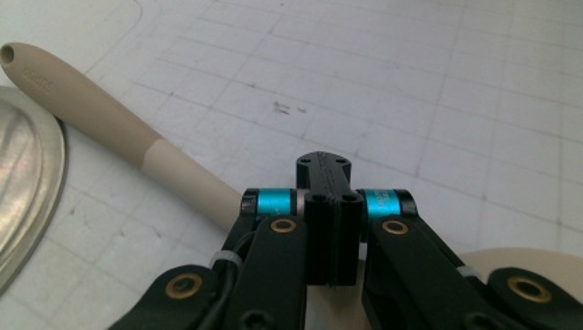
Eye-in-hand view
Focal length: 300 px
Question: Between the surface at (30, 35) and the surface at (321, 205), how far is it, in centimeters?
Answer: 22.3

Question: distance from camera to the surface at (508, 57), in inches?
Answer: 5.7

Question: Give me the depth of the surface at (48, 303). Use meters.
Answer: 0.100

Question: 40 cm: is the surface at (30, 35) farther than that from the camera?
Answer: No.

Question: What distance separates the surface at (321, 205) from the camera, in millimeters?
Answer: 71

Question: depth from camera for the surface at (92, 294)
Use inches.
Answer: 4.0

